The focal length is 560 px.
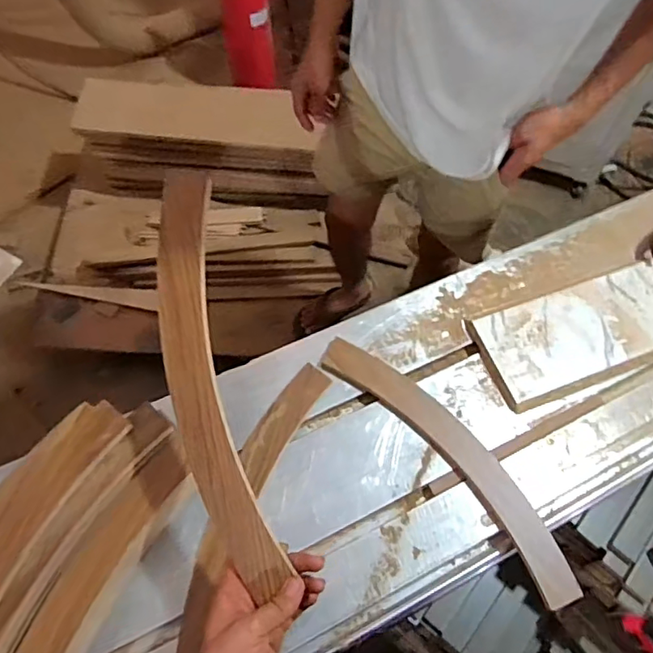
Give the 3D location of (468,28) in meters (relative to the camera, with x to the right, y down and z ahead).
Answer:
(0.175, -0.358, 0.698)

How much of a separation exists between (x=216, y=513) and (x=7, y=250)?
1732 millimetres

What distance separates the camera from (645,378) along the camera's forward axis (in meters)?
0.79

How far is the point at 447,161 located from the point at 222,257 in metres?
1.12

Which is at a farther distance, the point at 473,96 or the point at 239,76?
the point at 239,76

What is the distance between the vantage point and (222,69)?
2527mm

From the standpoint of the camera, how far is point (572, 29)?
67.8 cm

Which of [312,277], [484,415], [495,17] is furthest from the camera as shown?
[312,277]

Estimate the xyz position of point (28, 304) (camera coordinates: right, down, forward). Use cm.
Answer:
(-91.9, -6.1, 183.6)

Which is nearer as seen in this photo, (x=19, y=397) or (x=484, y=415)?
(x=484, y=415)

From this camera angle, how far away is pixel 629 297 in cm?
84.1

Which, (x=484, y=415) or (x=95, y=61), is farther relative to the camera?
(x=95, y=61)

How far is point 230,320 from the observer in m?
1.68

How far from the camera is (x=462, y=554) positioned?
0.68 metres

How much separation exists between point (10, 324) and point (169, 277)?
4.854 ft

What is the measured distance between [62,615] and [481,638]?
762 mm

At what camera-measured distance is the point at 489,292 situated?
85.2cm

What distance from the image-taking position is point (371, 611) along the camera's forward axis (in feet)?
2.11

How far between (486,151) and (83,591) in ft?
2.47

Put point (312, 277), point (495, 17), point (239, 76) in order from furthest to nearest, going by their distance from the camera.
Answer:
point (239, 76), point (312, 277), point (495, 17)

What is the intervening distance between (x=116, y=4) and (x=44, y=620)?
2.23 meters

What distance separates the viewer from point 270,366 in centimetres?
80.6

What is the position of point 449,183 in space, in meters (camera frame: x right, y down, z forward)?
(0.201, -0.229, 0.912)
